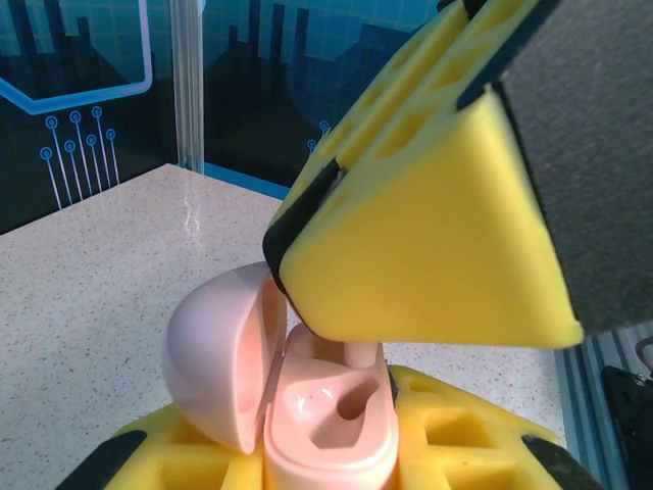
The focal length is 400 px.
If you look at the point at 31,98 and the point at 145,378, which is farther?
the point at 31,98

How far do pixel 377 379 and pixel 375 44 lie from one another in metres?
0.631

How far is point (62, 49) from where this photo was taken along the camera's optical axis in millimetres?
523

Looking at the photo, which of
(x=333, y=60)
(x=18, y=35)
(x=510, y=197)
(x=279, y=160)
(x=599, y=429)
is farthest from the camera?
(x=279, y=160)

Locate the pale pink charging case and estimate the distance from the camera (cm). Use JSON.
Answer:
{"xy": [328, 435], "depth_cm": 6.2}

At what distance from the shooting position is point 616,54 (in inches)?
1.67

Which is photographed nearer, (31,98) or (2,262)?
(2,262)

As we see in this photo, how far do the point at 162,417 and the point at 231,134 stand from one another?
766mm

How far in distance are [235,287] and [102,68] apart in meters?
0.665

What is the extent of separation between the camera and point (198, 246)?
0.561 metres

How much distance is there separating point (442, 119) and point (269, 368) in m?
0.048

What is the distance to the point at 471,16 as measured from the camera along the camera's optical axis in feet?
0.253

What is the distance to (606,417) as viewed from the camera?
1.359 ft

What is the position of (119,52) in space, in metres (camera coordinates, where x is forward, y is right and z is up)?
(0.603, -0.317, 0.294)

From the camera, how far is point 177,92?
73.2 cm

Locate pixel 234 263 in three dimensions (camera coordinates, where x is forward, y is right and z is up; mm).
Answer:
(539, -125, -26)

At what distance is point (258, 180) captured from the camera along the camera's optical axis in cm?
79.2

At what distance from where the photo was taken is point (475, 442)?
64mm
